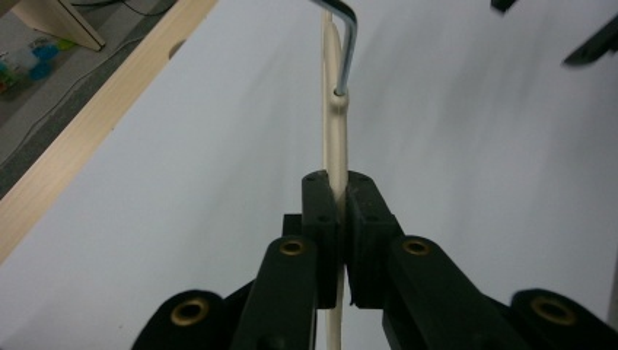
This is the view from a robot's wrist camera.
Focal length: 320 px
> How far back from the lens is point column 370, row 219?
81 millimeters.
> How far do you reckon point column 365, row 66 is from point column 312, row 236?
317 millimeters.
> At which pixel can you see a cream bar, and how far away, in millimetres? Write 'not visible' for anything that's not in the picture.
column 334, row 139, 104 millimeters
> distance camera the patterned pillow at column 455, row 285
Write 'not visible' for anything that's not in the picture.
not visible
